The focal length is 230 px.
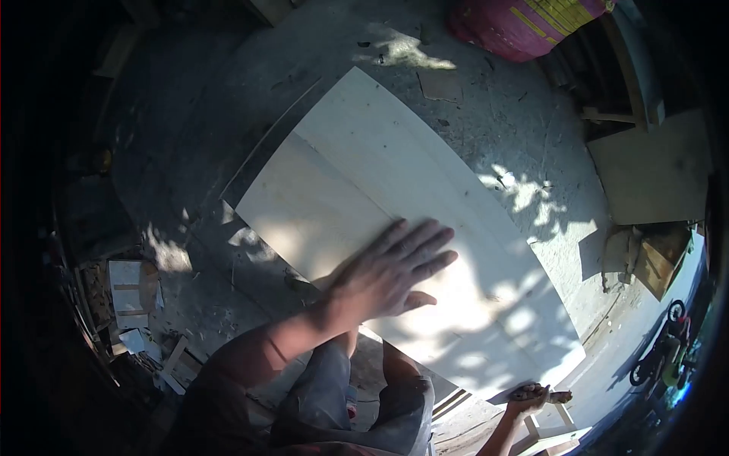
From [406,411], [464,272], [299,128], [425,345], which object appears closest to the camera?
[299,128]

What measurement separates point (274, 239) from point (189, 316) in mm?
1442

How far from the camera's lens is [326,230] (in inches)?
13.33

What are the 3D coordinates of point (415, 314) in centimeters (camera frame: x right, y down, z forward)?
(7.9, 14.6, 36.3)

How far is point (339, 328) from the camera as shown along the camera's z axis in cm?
29.9

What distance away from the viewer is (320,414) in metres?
0.392

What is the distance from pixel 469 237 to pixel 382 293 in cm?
15.4

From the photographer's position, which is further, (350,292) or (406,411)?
(406,411)

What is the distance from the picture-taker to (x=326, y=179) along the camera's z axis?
32.3 centimetres

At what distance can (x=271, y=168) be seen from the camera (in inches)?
12.62

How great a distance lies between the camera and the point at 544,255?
93.9cm

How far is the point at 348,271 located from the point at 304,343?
0.409ft

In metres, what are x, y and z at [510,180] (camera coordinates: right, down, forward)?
(0.624, -0.201, 0.867)

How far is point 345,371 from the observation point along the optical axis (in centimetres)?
53.5

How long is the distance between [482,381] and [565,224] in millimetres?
979

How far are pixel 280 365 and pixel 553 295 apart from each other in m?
0.511

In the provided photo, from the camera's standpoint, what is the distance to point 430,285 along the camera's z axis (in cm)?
35.1

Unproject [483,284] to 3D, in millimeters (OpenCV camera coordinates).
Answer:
(193, 95, 346)

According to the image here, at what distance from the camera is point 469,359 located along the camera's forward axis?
386mm

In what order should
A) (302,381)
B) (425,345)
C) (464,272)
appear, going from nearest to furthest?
(464,272), (425,345), (302,381)

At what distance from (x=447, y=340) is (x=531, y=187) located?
87.7 centimetres

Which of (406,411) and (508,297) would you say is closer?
(508,297)

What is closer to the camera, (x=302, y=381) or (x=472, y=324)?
(x=472, y=324)
